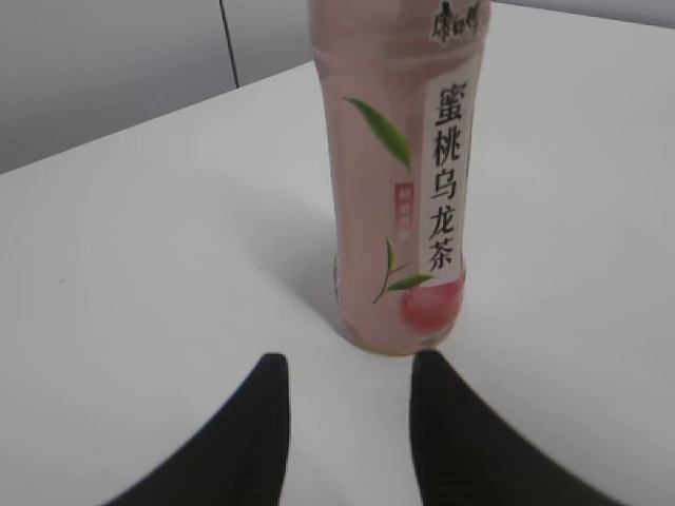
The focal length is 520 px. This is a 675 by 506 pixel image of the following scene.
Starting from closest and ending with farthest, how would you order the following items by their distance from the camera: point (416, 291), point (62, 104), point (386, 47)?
1. point (386, 47)
2. point (416, 291)
3. point (62, 104)

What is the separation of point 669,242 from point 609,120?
15.8cm

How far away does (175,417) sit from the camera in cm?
22.2

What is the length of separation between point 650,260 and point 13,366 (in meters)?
0.331

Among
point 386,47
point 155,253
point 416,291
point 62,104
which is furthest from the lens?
point 62,104

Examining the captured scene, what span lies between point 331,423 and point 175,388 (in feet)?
0.240

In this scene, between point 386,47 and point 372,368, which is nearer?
point 386,47

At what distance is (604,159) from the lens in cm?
37.4

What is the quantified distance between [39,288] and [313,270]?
0.506ft

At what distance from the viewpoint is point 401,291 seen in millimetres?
220

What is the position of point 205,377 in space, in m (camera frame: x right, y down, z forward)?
(-0.060, 0.065, 0.238)

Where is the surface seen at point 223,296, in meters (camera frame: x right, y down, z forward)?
(-0.062, 0.033, 0.279)

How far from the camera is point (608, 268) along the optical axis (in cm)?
28.3

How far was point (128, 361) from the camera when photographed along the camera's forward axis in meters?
0.248

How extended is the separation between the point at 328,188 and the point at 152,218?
0.392 feet

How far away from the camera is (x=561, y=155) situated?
0.380 metres

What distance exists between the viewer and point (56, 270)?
12.07 inches

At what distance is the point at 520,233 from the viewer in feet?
1.019

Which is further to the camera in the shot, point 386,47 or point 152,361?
point 152,361

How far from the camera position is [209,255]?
0.309 m

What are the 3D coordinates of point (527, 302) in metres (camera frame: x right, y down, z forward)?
(0.097, 0.034, 0.265)
